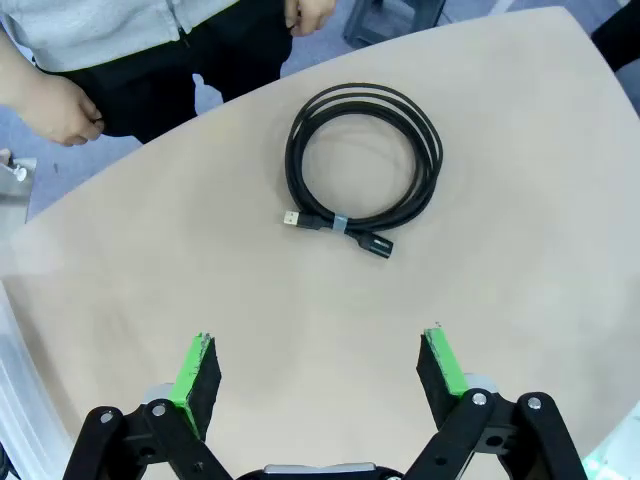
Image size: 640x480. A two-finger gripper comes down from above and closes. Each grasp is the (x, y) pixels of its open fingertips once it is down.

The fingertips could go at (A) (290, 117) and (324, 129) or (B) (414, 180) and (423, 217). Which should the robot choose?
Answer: A

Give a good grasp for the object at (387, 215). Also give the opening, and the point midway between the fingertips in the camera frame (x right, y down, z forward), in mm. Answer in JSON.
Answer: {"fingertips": [[402, 189], [434, 208]], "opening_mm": 38, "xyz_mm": [98, -47, 348]}

